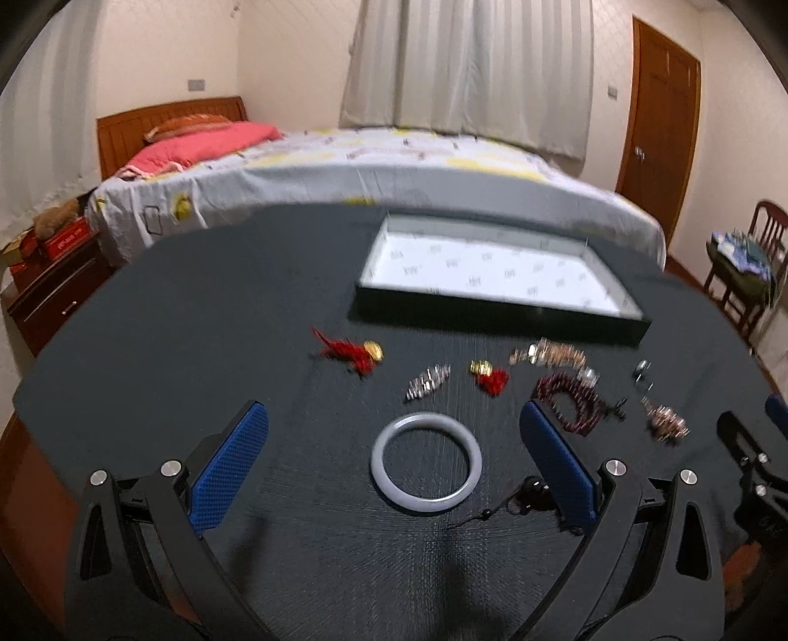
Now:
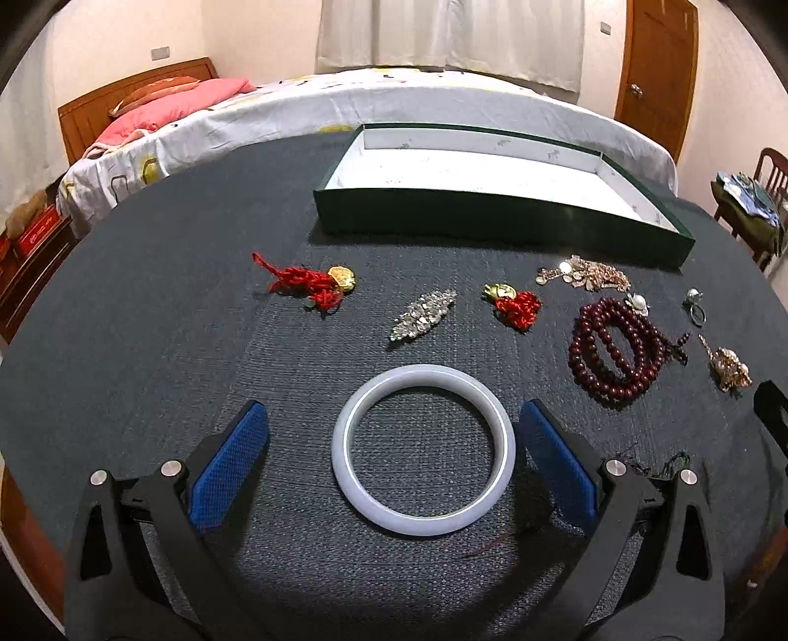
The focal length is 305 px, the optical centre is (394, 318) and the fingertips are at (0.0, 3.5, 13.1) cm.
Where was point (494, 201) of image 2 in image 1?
[483, 303]
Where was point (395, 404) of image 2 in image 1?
[407, 437]
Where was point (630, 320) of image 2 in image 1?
[576, 390]
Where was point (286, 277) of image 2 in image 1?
[335, 347]
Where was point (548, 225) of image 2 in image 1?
[524, 319]
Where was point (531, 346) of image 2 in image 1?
[498, 405]
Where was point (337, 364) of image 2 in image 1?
[371, 410]
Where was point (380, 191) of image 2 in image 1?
[405, 293]
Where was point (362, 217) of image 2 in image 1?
[388, 306]
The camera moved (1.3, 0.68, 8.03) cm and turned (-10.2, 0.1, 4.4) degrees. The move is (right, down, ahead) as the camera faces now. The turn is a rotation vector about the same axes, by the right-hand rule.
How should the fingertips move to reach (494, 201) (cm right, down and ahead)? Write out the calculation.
In image 1: (483, 303)
Lens distortion: too large to triangulate
Estimated depth ≈ 17.7 cm
Right of the camera ≈ 6.4 cm
Down from the camera ≈ -7.5 cm
Offset = (right, down, depth) - fingertips = (6.4, -7.5, 17.7) - (0.0, 3.5, 13.1) = (6.4, -11.0, 4.6) cm
Between the fingers? no
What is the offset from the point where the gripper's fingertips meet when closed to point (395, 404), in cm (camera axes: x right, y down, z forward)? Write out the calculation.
In image 1: (407, 437)
Lens distortion: too large to triangulate
Estimated depth ≈ 12.4 cm
Right of the camera = (x - centre x) · depth / focal length = (395 - 394) · 12.4 / 305 = 0.0 cm
Down from the camera = (y - centre y) · depth / focal length = (404 - 318) · 12.4 / 305 = 3.5 cm
Offset = (right, down, depth) - fingertips = (0.0, 3.5, 12.4) - (0.0, 3.5, 13.1) = (0.0, 0.0, -0.7) cm
Between the fingers? yes
